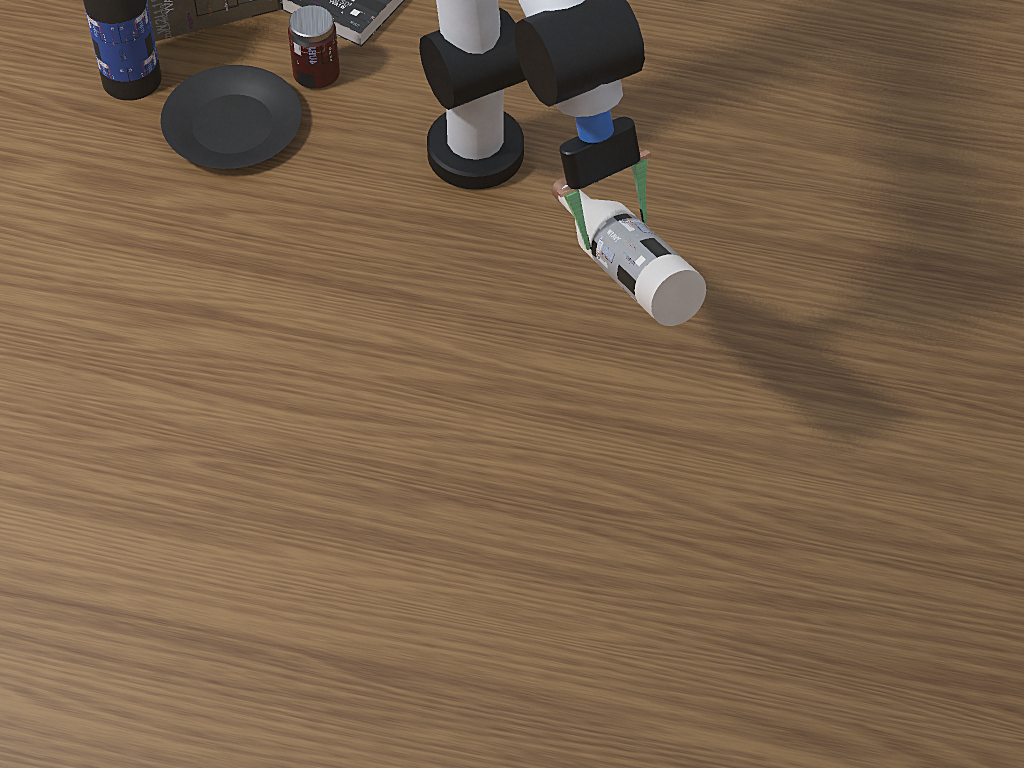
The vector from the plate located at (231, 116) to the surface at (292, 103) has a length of 0.09 meters.
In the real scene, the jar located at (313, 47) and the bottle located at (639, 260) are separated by 0.73 meters, point to point.
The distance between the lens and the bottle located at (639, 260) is 2.43 meters.
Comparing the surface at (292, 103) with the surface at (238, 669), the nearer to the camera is the surface at (238, 669).
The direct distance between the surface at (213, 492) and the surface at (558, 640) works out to 0.49 meters.
